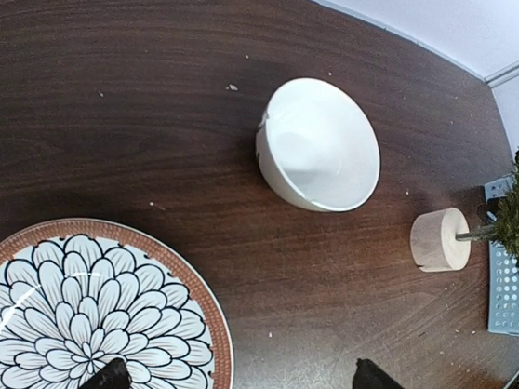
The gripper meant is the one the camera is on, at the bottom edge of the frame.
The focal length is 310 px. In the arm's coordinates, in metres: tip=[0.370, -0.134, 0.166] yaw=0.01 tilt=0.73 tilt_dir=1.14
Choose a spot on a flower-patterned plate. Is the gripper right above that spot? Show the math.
Flower-patterned plate: at (73, 295)
Spot straight below the gripper: (174, 326)
Gap right in the picture ≈ -0.077 m
Gap up in the picture ≈ 0.020 m
Picture right, in the arm's axes = (cos(yaw), sin(yaw)) = (cos(0.01), sin(0.01)) = (1.000, 0.010)
Picture up, in the arm's axes = (-sin(yaw), cos(yaw)) = (-0.010, 1.000)
Move = gap right × picture right + gap up × picture up = -0.077 × (1.000, 0.010) + 0.020 × (-0.010, 1.000) = (-0.077, 0.019) m
New position = tip + move = (0.370, -0.134) + (-0.077, 0.019) = (0.293, -0.115) m
Distance to move = √((-0.077)² + 0.019²) = 0.079 m
Lined up (within 0.02 m)? 0.079 ≥ 0.02, so no
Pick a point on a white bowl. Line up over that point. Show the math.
White bowl: at (316, 142)
Spot straight below the gripper: (174, 326)
Gap right in the picture ≈ 0.127 m
Gap up in the picture ≈ 0.168 m
Picture right, in the arm's axes = (cos(yaw), sin(yaw)) = (cos(0.01), sin(0.01)) = (1.000, 0.010)
Picture up, in the arm's axes = (-sin(yaw), cos(yaw)) = (-0.010, 1.000)
Move = gap right × picture right + gap up × picture up = 0.127 × (1.000, 0.010) + 0.168 × (-0.010, 1.000) = (0.125, 0.169) m
New position = tip + move = (0.370, -0.134) + (0.125, 0.169) = (0.495, 0.035) m
Distance to move = √(0.125² + 0.169²) = 0.210 m
Lined up to begin with (within 0.02 m)? 0.210 ≥ 0.02, so no
